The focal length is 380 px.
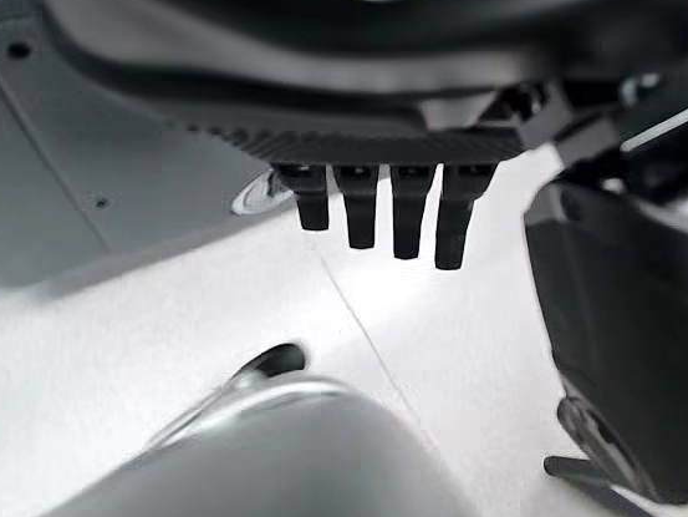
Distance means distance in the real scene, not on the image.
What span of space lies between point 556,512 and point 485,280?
420 mm

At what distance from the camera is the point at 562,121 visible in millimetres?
60

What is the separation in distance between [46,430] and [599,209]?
59.5cm

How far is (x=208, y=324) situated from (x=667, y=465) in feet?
1.783

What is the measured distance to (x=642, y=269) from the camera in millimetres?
58

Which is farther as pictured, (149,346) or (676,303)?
(149,346)

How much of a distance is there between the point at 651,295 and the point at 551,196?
0.080 feet

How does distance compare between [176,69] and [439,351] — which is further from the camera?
[439,351]

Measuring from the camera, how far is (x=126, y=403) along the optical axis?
19.21 inches

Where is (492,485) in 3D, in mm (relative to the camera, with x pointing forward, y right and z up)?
(576, 242, -371)

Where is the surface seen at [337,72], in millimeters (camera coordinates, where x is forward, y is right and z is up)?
(55, -1, 26)

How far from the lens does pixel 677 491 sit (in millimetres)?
69

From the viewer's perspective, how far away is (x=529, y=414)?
0.642 meters

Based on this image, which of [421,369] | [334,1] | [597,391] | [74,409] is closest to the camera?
[334,1]

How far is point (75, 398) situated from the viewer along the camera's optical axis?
478 mm

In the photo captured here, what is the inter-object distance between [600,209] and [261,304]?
54.5cm

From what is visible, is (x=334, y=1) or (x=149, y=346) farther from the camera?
(x=149, y=346)

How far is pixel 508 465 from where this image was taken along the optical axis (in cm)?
59.5

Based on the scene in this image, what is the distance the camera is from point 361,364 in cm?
58.6

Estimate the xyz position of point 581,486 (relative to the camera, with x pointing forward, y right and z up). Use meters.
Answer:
(0.615, 0.426, -0.408)

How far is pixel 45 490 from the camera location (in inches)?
17.43

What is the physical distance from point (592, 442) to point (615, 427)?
1.4cm

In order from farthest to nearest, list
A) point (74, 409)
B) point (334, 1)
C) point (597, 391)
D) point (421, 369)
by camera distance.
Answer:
point (421, 369)
point (74, 409)
point (597, 391)
point (334, 1)
